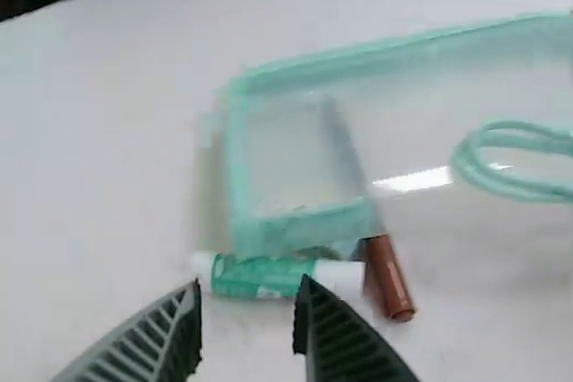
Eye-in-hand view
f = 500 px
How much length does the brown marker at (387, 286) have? 0.040 metres
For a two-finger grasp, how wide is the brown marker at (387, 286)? 0.017 metres
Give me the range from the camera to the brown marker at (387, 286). 0.225 metres
